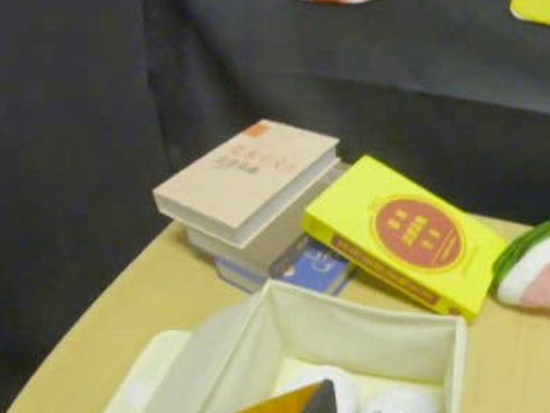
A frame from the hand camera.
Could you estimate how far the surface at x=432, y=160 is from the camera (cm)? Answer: 72.6 centimeters
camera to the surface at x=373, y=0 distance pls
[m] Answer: 0.629 meters
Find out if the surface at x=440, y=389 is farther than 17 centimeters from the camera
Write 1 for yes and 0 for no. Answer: 1
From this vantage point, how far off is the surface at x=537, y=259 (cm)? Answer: 41.3 centimeters
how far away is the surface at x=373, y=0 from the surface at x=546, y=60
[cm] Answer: 28.3 centimeters
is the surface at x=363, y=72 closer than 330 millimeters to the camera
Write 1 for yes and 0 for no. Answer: 0
